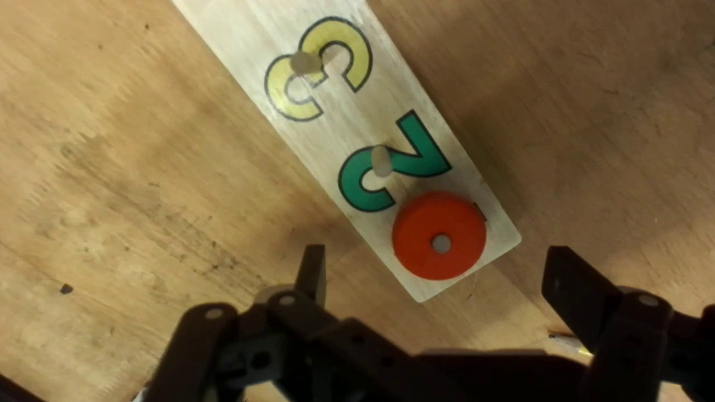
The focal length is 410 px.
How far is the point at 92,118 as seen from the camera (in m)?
0.16

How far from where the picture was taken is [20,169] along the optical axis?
172 millimetres

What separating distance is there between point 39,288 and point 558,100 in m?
0.24

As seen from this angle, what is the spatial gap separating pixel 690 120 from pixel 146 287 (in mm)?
243

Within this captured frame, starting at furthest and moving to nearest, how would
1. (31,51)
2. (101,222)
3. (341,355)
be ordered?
(101,222) > (31,51) > (341,355)

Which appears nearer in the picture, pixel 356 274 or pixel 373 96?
pixel 373 96

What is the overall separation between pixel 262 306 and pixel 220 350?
0.02 meters

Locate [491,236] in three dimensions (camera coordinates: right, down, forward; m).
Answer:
(0.058, 0.014, 0.178)

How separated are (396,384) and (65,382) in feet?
0.72

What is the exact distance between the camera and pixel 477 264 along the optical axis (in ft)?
0.60

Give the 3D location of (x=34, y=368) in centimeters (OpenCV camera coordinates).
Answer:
(-16.6, 8.4, 21.1)

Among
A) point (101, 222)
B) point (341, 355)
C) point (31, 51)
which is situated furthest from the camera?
point (101, 222)

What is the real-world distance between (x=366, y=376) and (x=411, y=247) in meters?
0.09

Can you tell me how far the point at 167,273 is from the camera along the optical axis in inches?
7.48

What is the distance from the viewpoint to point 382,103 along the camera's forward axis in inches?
6.27

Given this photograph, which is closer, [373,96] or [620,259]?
[373,96]

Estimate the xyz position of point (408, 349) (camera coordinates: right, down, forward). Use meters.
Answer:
(0.024, 0.072, 0.203)

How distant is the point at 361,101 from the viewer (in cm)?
15.9

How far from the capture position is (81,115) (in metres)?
0.16

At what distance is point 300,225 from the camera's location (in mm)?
180

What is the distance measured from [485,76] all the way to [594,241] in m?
0.09

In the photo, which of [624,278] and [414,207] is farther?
[624,278]

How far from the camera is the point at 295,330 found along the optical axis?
3.99 inches
